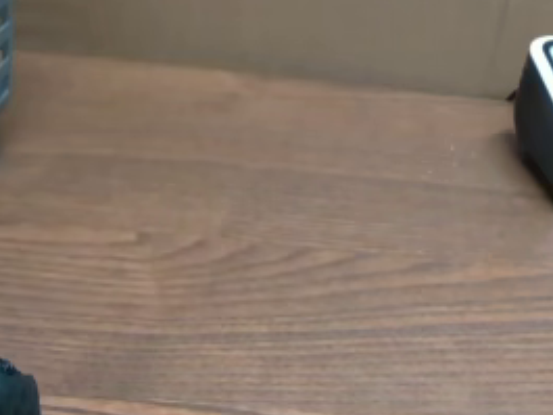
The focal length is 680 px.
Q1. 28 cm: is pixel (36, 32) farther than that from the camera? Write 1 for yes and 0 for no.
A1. 1

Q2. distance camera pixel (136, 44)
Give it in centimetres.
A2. 63

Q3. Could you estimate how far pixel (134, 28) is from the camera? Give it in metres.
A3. 0.62

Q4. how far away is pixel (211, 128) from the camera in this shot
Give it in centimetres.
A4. 53

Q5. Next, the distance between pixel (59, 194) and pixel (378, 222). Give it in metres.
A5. 0.20

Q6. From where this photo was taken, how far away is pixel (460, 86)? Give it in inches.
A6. 24

